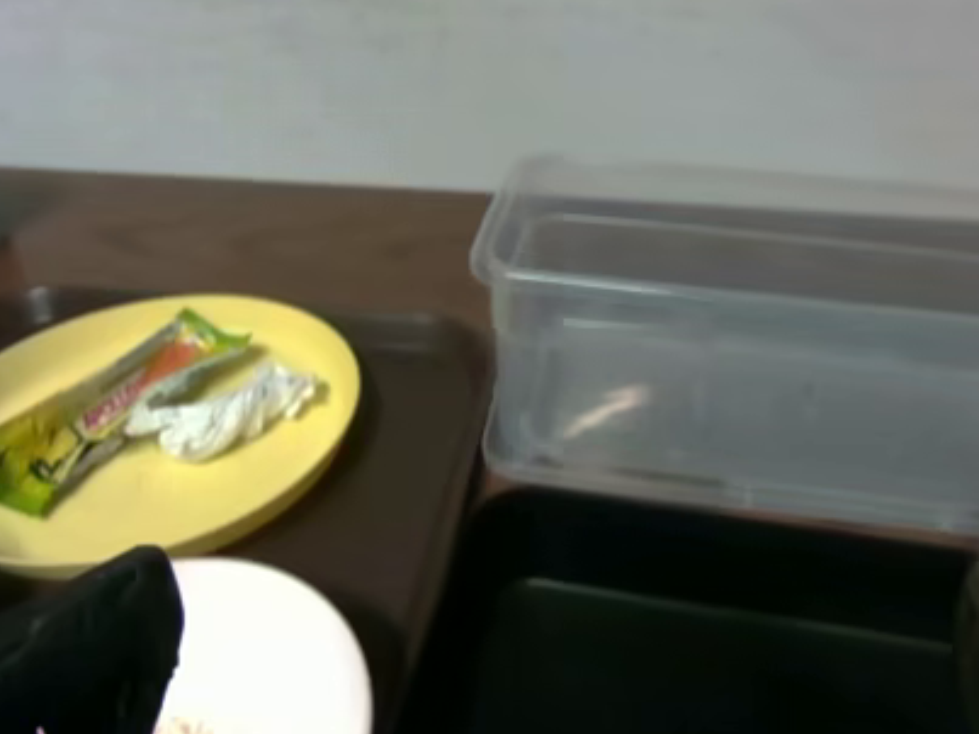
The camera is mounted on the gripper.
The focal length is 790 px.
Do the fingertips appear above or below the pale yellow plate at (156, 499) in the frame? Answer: below
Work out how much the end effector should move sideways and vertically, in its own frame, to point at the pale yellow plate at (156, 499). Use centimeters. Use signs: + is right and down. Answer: [-16.9, 12.9]
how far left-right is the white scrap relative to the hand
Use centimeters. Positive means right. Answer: -16.1
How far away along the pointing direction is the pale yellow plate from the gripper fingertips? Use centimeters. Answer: 19.8
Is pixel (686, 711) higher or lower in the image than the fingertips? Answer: lower
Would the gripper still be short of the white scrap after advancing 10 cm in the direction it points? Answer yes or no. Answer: yes
